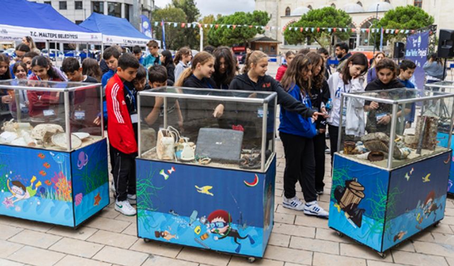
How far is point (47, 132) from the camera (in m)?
3.684
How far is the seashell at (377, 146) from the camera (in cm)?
337.7
